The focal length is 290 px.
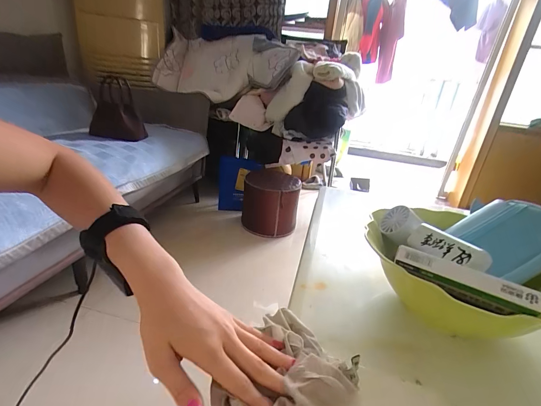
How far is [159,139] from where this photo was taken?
1.40 metres

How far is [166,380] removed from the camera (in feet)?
0.75

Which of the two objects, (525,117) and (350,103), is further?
(525,117)

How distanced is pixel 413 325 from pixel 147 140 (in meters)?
1.31

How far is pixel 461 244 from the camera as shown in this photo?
1.126ft

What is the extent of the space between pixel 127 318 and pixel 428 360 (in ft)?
2.93

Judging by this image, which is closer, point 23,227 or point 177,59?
point 23,227

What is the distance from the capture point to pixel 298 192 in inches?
58.92

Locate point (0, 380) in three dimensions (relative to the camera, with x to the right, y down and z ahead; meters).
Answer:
(-0.664, 0.435, 0.714)

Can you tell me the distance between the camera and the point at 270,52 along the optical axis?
1.70m

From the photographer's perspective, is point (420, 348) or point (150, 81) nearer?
point (420, 348)

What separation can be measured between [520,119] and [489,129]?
0.22 m

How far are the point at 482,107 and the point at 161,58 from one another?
96.88 inches

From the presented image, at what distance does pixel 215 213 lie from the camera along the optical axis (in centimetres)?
172.2

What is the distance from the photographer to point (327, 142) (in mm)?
1671

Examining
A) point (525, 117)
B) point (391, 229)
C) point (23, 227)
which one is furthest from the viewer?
point (525, 117)

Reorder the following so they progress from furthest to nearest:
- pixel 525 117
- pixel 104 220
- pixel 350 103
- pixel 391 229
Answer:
pixel 525 117 → pixel 350 103 → pixel 391 229 → pixel 104 220

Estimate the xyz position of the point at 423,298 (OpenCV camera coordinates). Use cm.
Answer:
(18.4, 11.5, 34.9)

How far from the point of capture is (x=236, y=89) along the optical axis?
5.716 feet

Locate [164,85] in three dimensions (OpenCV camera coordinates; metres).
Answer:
(-0.793, -0.877, 2.160)

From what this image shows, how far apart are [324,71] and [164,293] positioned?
1577 mm

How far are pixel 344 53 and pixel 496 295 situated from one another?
6.390 ft

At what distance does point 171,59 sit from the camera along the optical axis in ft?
7.13
